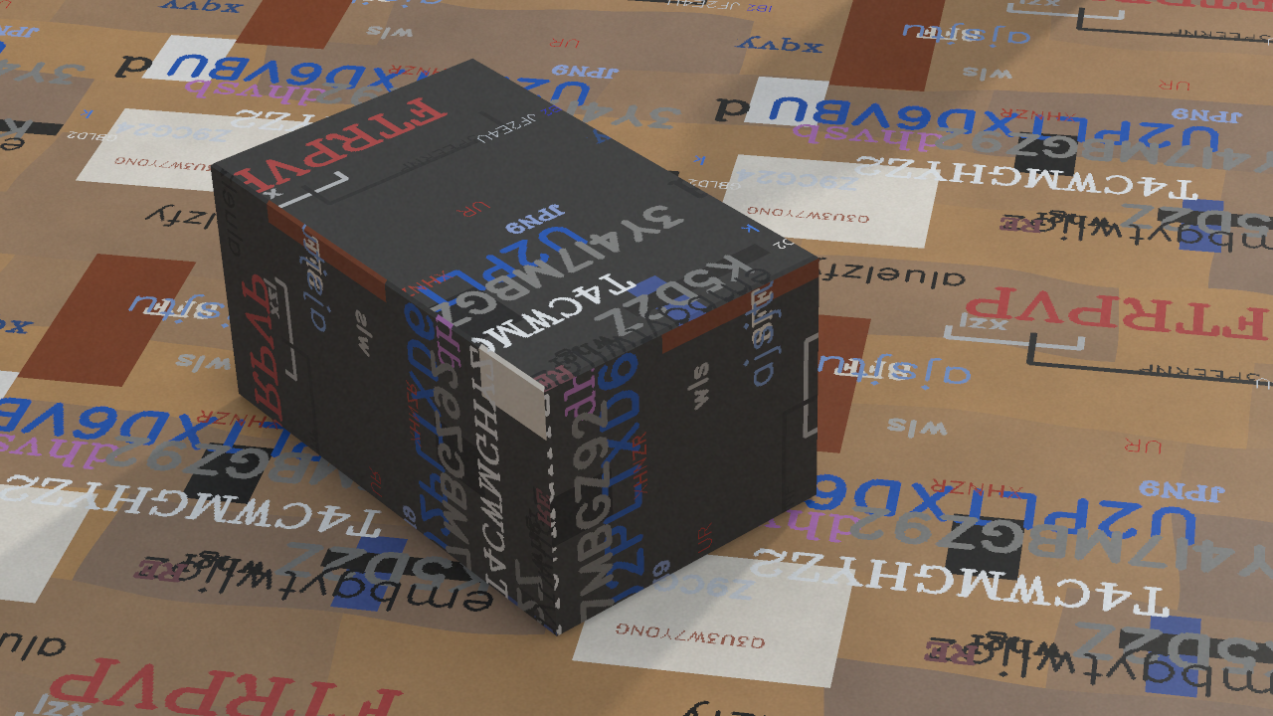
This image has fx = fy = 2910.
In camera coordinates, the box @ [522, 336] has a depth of 63.8 cm.
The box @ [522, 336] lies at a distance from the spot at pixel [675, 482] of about 5.4 cm.
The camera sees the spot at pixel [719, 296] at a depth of 64.9 cm.
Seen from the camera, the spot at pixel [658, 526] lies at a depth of 66.6 cm.
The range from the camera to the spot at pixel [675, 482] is 66.3 cm.
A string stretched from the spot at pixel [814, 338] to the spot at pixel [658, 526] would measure 5.7 cm.
